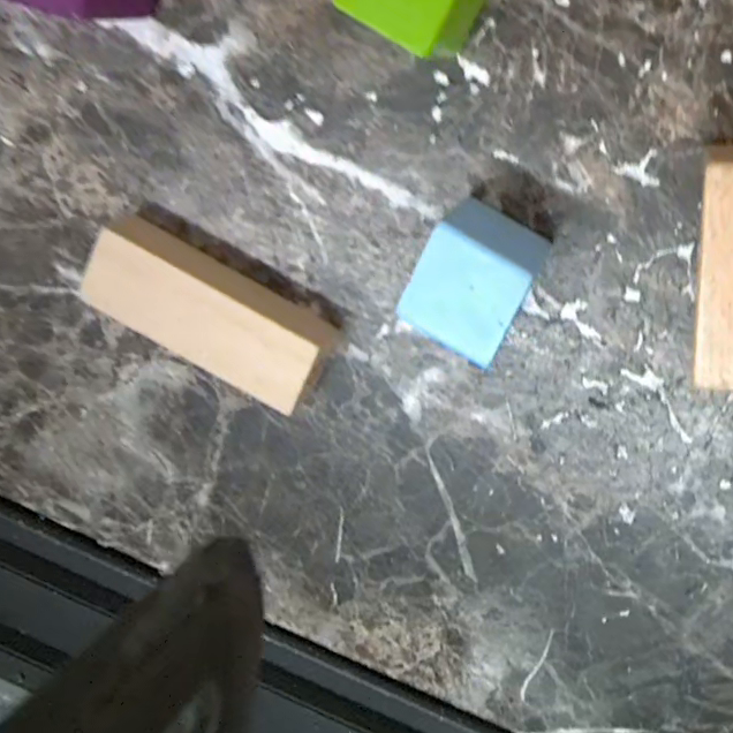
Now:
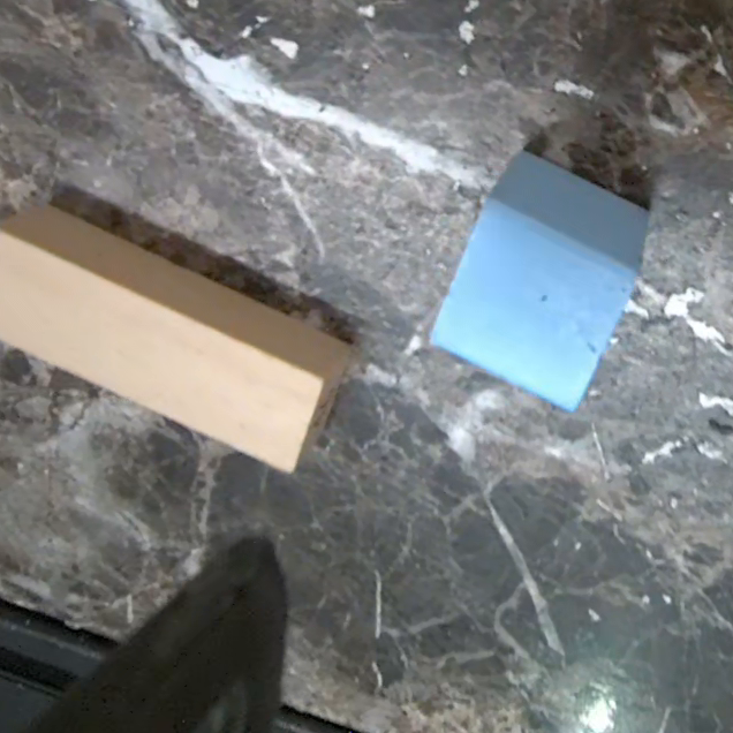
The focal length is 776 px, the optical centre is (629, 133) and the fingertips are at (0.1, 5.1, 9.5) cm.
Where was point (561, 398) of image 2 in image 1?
[484, 375]
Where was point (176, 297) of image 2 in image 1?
[222, 285]
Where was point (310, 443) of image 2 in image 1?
[301, 402]
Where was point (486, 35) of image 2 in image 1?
[450, 117]
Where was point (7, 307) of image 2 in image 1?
[103, 283]
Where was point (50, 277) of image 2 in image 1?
[136, 263]
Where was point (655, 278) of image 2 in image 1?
[554, 290]
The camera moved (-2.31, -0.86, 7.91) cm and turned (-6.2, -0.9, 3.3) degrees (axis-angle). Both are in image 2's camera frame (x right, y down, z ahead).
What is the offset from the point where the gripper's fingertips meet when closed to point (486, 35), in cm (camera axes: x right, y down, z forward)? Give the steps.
Match in image 1: (450, 117)
Lens distortion: small
Without the rotation = (450, 117) rotated by (6.2, 0.9, -3.3) degrees = (458, 43)
Shift in x = 458 - 486 = -28 px
Pixels from centre = 458 - 629 = -171 px
Depth = (focal length · move right - pixels from centre · move ahead) / shift = (776 · (-2.31) - (-171) · 7.91) / (-28) = (-1792.56 - (-1352.61)) / (-28) = -439.95 / (-28) = 15.7 cm
Right of the camera = (x - centre x) · depth / focal length = (486 - 629) · 15.7 / 776 = -2.9 cm
Down from the camera = (y - centre y) · depth / focal length = (35 - 133) · 15.7 / 776 = -2.0 cm
From the fingertips = (right, down, depth) - fingertips = (-2.9, -2.0, 15.7) - (0.1, 5.1, 9.5) = (-3.0, -7.1, 6.2) cm
Between the fingers? no
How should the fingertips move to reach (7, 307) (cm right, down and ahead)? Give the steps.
Match in image 1: (103, 283)
Lens distortion: small
Without the rotation = (103, 283) rotated by (6.2, 0.9, -3.3) degrees = (136, 225)
Shift in x = 136 - 7 = 129 px
Pixels from centre = 136 - 629 = -493 px
Depth = (focal length · move right - pixels from centre · move ahead) / shift = (776 · (-2.31) - (-493) · 7.91) / 129 = (-1792.56 - (-3899.63)) / 129 = 2107.07 / 129 = 16.3 cm
Right of the camera ≈ -13.1 cm
Down from the camera ≈ 3.4 cm
From the fingertips = (right, down, depth) - fingertips = (-13.1, 3.4, 16.3) - (0.1, 5.1, 9.5) = (-13.2, -1.7, 6.8) cm
Between the fingers? no
